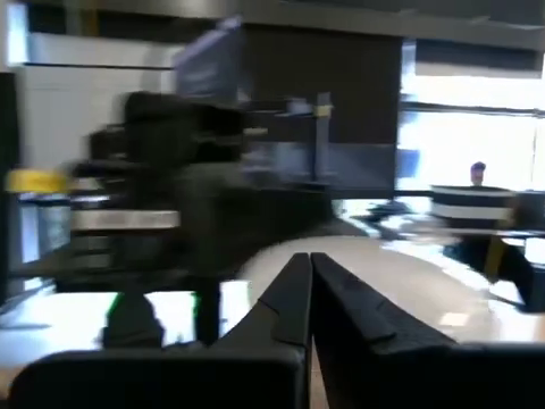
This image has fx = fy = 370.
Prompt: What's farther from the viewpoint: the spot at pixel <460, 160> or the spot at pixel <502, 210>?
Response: the spot at pixel <460, 160>

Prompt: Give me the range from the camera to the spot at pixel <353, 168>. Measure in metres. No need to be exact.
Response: 3.2 m

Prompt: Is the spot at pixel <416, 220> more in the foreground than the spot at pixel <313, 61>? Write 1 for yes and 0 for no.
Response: 1

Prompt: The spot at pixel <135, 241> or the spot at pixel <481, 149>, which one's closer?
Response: the spot at pixel <135, 241>

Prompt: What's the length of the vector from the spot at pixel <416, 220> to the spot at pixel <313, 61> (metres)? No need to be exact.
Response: 1.7 m

